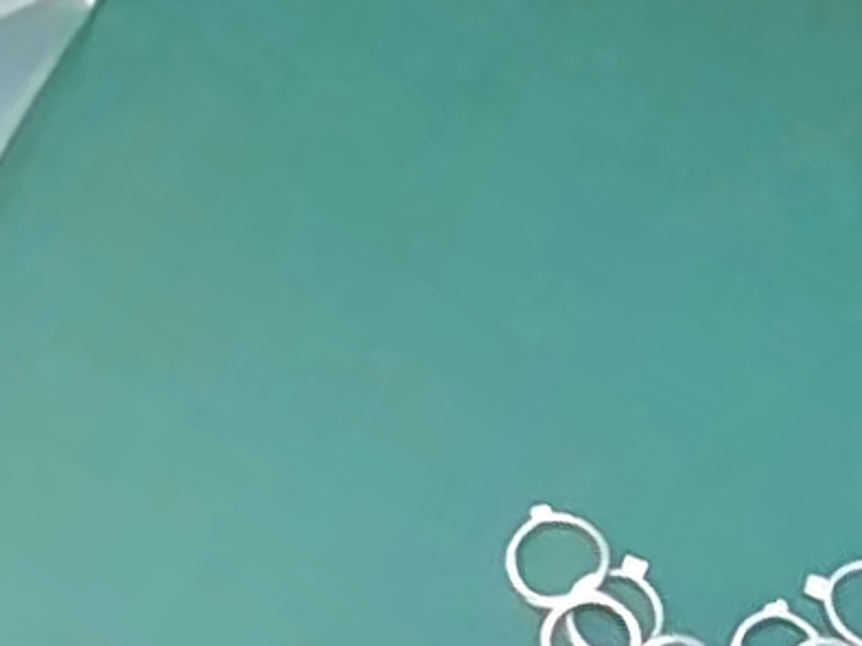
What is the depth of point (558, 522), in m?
0.320
